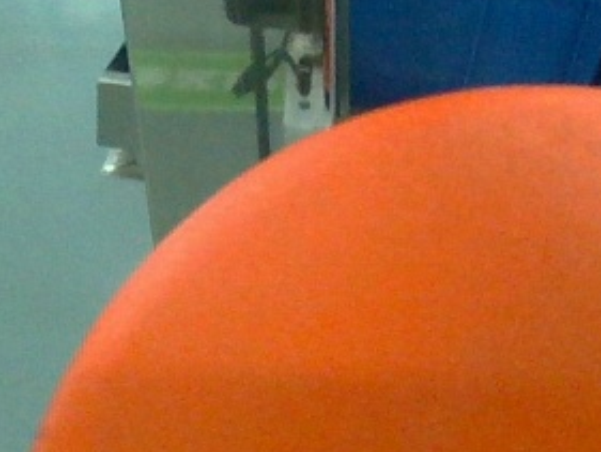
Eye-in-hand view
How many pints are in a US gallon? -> 8 pints
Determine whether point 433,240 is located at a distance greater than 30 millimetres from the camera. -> Yes
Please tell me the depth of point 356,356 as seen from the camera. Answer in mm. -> 66 millimetres
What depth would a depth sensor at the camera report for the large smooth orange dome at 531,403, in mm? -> 62 millimetres
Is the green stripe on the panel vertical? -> No, it's horizontal.
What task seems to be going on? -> The task isn't clear, as a rounded object close to the camera fills much of the view.
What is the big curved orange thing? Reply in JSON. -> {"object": "smooth, rounded orange object, exact identity unclear"}
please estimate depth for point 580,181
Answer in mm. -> 75 millimetres
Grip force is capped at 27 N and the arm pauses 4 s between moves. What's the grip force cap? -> The grip force is capped at 27 N.
